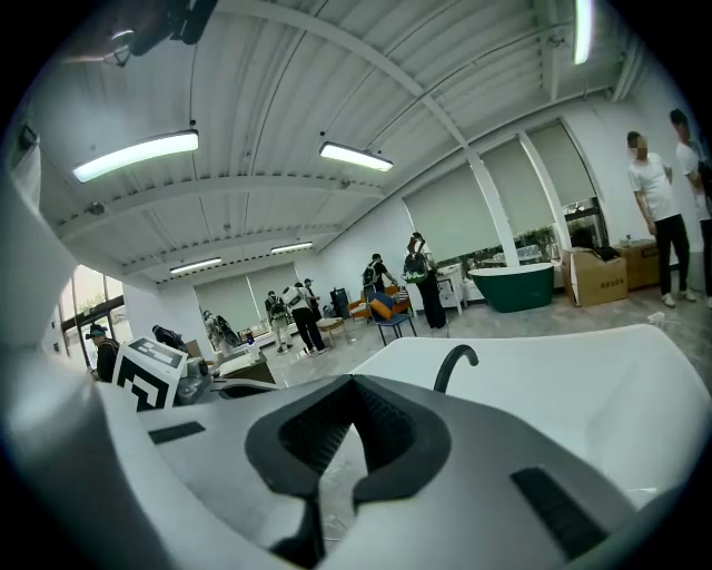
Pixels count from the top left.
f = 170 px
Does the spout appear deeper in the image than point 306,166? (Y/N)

N

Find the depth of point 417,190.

The depth is 2.96 metres.

